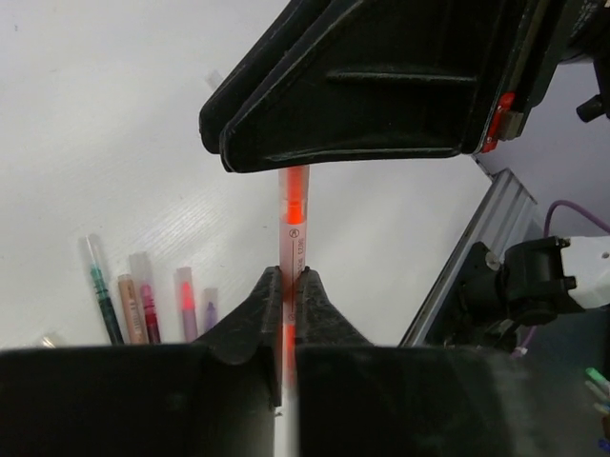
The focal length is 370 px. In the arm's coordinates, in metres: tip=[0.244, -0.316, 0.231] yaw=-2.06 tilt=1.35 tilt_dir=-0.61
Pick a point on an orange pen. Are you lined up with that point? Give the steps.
Orange pen: at (293, 178)
Where the gripper would land, going straight down: (185, 345)
Gap right in the image: about -0.018 m, ignoring height (the point only appears right of the landing spot because of the viewpoint)
Gap up in the image: about 0.017 m
Image right, in the arm's axes = (cos(yaw), sin(yaw)) = (cos(-2.06), sin(-2.06)) = (-0.470, -0.883)
Image up, in the arm's axes = (-sin(yaw), cos(yaw)) = (0.883, -0.470)
Move = gap right * image right + gap up * image up = -0.018 * (-0.470, -0.883) + 0.017 * (0.883, -0.470) = (0.023, 0.008) m
Target = tip + move = (0.244, -0.316) + (0.023, 0.008) = (0.267, -0.308) m
Length of the move = sqrt(0.023^2 + 0.008^2) = 0.024 m
Lined up (within 0.02 m)? 0.024 >= 0.02, so no
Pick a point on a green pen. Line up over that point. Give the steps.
Green pen: at (90, 247)
Where the gripper would land, going straight down: (185, 345)
Gap right in the image: about -0.090 m
Gap up in the image: about 0.074 m
Image right, in the arm's axes = (cos(yaw), sin(yaw)) = (cos(-2.06), sin(-2.06)) = (-0.470, -0.883)
Image up, in the arm's axes = (-sin(yaw), cos(yaw)) = (0.883, -0.470)
Move = gap right * image right + gap up * image up = -0.090 * (-0.470, -0.883) + 0.074 * (0.883, -0.470) = (0.108, 0.045) m
Target = tip + move = (0.244, -0.316) + (0.108, 0.045) = (0.352, -0.271) m
Length of the move = sqrt(0.108^2 + 0.045^2) = 0.117 m
Lined up before the move (within 0.02 m)? 0.117 >= 0.02, so no
